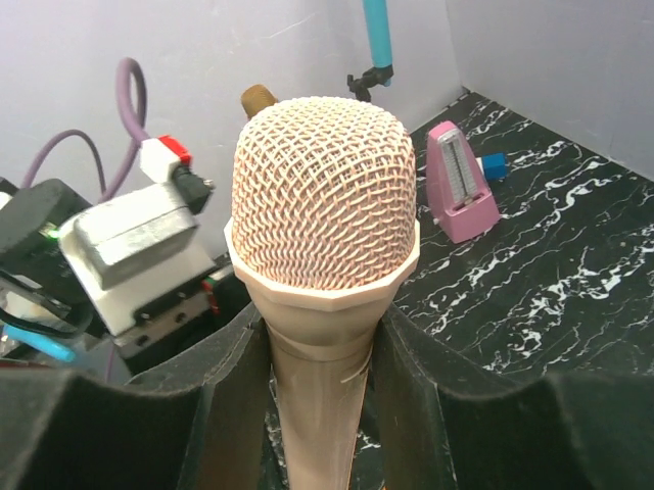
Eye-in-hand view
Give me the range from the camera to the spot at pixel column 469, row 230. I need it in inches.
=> About 27.0 inches.
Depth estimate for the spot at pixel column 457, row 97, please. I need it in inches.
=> About 39.2 inches.
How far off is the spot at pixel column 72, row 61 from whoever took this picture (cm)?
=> About 63.2 centimetres.
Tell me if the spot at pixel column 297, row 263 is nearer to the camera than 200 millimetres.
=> Yes.
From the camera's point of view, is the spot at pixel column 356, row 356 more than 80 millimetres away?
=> Yes.
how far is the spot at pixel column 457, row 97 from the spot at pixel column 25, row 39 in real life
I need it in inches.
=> About 34.5 inches.
